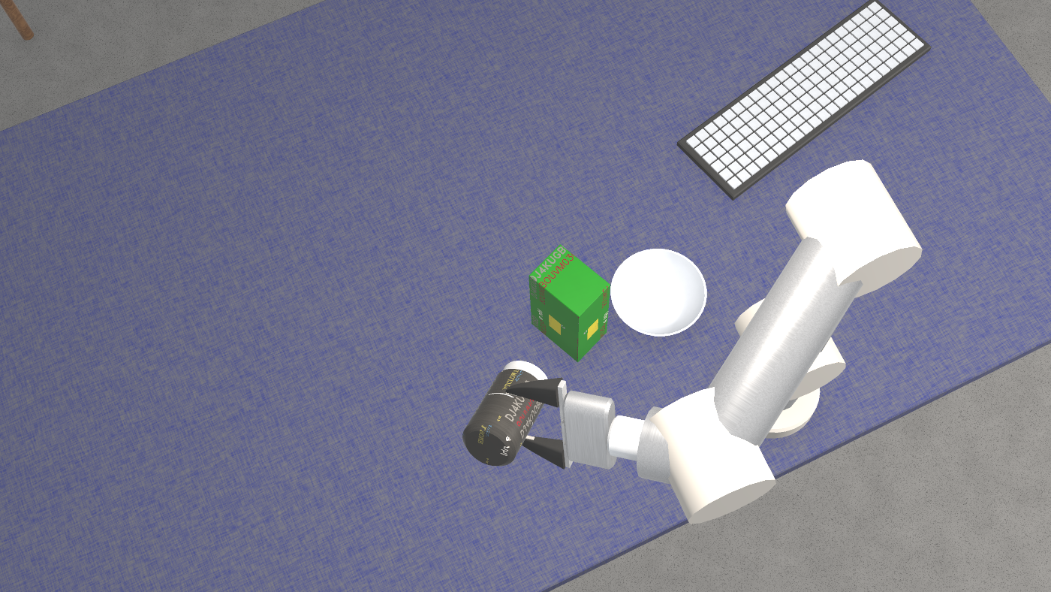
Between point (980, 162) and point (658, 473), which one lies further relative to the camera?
point (980, 162)

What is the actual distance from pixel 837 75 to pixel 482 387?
766 millimetres

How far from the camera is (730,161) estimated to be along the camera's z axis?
78.01 inches

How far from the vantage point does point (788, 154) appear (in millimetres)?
1987

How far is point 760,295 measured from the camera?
190.6cm

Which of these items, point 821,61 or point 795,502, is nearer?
point 821,61

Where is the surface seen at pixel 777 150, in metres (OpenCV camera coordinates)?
(0.393, -0.227, 1.987)

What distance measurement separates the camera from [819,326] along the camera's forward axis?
1.35m

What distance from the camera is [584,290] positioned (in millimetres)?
1729

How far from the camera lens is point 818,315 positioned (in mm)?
1344

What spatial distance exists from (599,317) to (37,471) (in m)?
0.83

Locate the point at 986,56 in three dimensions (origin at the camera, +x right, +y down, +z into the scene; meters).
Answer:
(0.748, -0.388, 2.066)

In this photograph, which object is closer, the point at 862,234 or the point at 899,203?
the point at 862,234

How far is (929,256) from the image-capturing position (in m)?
1.92

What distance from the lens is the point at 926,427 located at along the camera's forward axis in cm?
250.5

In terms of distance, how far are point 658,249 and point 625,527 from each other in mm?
415

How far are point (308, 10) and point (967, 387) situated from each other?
4.806 ft
